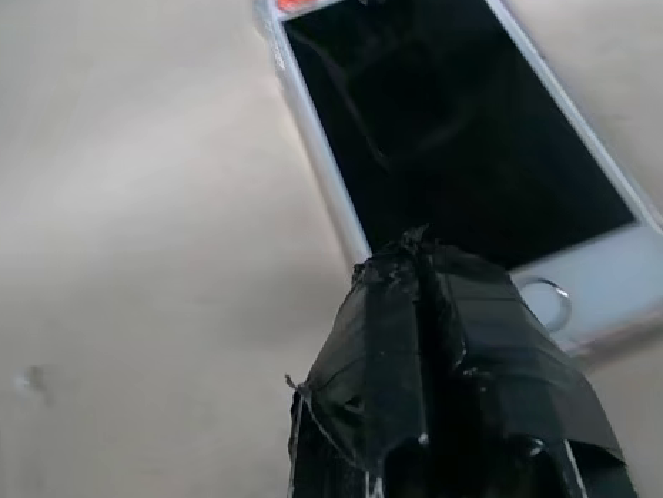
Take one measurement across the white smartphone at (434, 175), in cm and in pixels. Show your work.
Real size ≈ 5.7 cm
Edge pixels: (343, 245), (558, 82)
Size in pixels = √((558 - 343)² + (245 - 82)²) = 270 px
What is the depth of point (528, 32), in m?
0.13
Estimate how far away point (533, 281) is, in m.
0.10
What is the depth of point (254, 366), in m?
0.10
